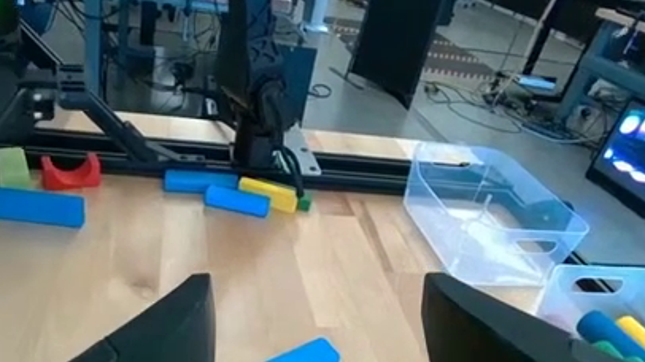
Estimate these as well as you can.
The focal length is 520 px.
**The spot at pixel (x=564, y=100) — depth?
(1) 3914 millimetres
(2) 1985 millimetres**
(1) 3914 millimetres

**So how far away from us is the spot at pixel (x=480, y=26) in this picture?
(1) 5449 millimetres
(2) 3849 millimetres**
(1) 5449 millimetres

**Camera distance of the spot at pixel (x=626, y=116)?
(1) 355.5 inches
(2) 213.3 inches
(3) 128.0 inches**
(3) 128.0 inches

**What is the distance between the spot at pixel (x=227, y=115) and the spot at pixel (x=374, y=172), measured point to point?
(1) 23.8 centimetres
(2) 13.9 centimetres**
(1) 23.8 centimetres

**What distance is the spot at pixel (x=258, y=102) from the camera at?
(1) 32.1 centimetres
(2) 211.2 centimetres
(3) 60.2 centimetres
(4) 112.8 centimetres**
(3) 60.2 centimetres

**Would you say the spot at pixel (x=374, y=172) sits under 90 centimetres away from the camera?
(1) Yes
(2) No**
(1) Yes

